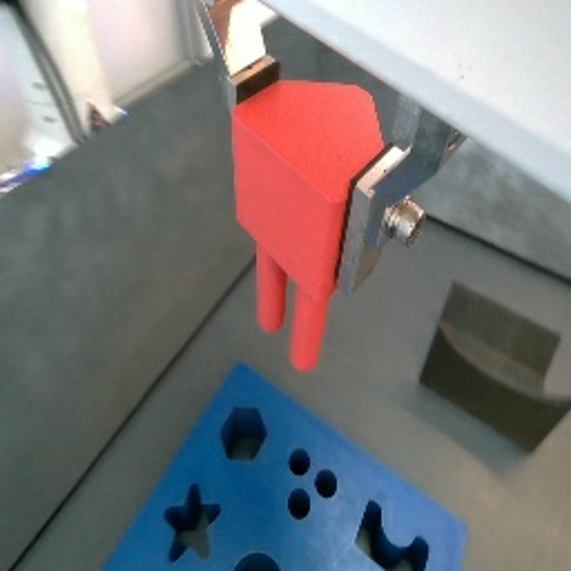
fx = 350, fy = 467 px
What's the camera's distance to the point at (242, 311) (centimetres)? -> Roughly 46.2 cm.
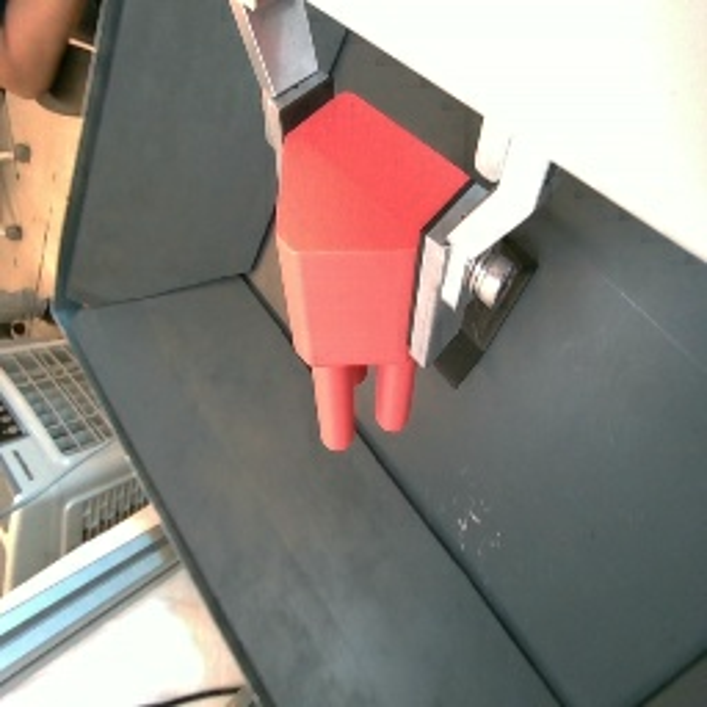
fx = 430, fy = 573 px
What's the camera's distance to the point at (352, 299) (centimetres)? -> Roughly 12.1 cm.
